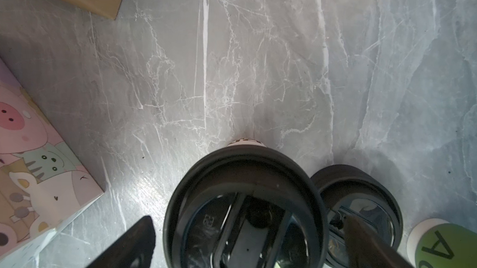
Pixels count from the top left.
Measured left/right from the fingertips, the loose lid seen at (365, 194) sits one hundred three millimetres to the right.
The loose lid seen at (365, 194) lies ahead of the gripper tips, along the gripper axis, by sixty-four millimetres.
